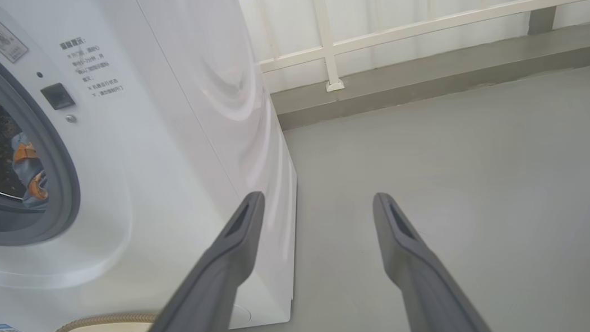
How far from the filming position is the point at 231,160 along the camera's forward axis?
37.5 centimetres

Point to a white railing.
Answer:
(332,50)

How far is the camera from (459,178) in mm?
680

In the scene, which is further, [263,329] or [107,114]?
[263,329]

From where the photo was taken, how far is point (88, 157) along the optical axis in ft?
0.990

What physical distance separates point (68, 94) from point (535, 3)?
4.859ft

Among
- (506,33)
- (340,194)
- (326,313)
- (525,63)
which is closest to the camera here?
(326,313)

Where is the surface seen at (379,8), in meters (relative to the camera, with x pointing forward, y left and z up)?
(1.072, -0.328, 0.616)

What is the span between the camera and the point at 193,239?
1.133ft

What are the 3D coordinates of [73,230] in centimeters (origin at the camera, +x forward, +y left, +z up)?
(37.1, 29.8, -8.6)

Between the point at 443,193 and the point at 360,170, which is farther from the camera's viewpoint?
the point at 360,170

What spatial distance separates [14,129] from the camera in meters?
0.413

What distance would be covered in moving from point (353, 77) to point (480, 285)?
39.80 inches

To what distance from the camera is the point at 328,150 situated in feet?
3.153

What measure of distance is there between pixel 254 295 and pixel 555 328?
46.5 centimetres

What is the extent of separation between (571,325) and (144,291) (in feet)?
2.147

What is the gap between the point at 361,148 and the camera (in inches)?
35.93

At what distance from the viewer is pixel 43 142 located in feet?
0.947
